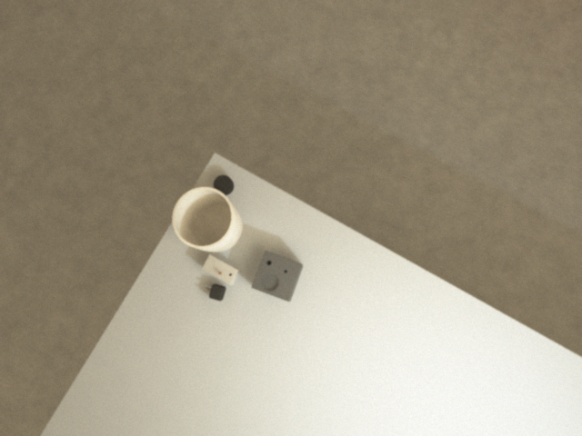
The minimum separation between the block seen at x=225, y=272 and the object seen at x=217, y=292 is 10 millimetres.
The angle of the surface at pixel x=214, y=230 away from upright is 90°.
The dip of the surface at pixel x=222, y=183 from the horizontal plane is 0°.
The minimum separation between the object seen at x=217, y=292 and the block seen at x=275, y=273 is 61 millimetres.
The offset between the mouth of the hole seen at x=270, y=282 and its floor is 6 millimetres.
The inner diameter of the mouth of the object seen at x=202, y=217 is 109 millimetres.
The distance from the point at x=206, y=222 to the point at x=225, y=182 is 97 millimetres.
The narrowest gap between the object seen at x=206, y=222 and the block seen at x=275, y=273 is 67 millimetres.
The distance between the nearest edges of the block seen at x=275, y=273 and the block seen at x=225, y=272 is 42 millimetres.
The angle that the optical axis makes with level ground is 80°.
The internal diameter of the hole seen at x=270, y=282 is 34 millimetres.
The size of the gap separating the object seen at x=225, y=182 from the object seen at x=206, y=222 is 14 millimetres.
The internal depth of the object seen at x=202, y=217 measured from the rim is 122 millimetres.
